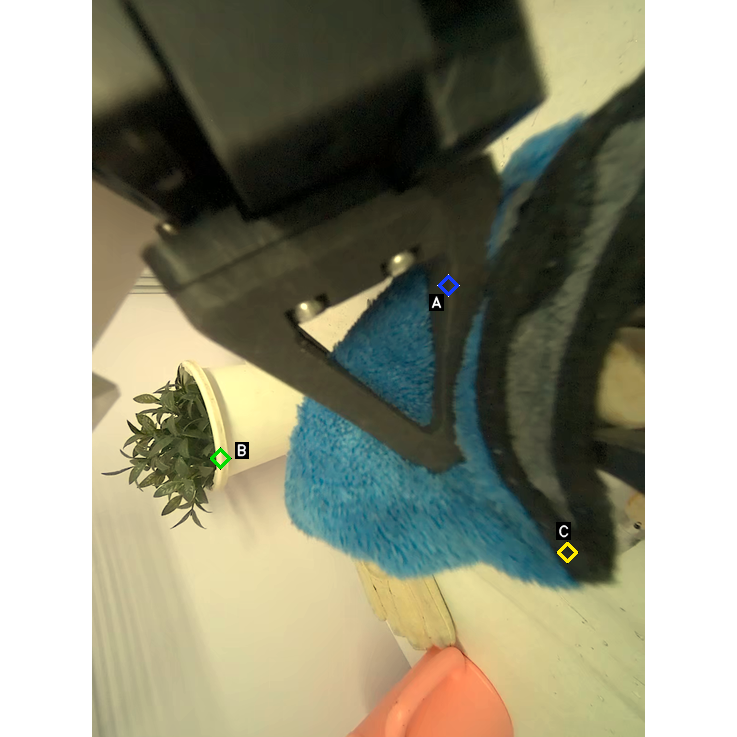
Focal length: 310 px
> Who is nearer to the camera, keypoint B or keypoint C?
keypoint C
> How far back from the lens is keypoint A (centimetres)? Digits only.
7
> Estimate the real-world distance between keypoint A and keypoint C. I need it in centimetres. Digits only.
7
